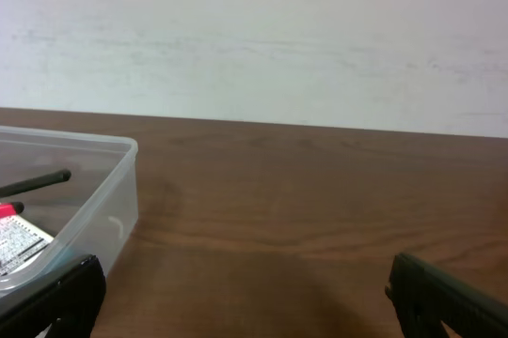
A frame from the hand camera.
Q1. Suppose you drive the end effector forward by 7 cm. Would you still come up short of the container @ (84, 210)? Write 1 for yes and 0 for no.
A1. 1

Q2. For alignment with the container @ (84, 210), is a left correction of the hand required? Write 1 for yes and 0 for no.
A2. 1

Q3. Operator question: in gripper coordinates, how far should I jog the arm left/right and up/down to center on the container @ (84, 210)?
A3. 11.6 cm left, then 5.0 cm down

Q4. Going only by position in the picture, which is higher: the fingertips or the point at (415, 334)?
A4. the fingertips

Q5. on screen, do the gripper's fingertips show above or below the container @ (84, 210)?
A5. below

